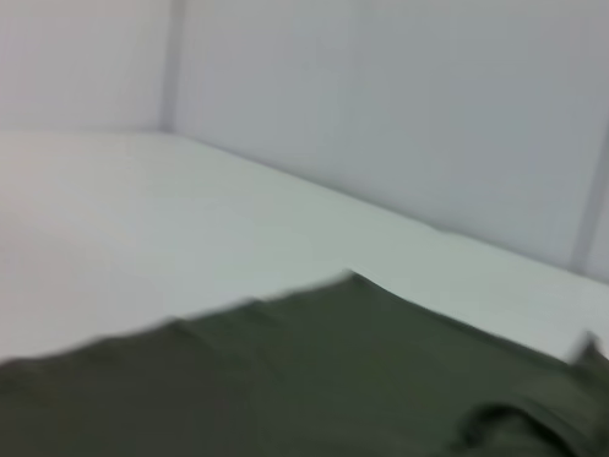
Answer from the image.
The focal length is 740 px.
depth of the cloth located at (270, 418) 46.6 centimetres
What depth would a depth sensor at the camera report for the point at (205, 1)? 131.4 centimetres
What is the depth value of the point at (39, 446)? 39.2 centimetres
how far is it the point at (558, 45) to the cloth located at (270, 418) 69.3 centimetres
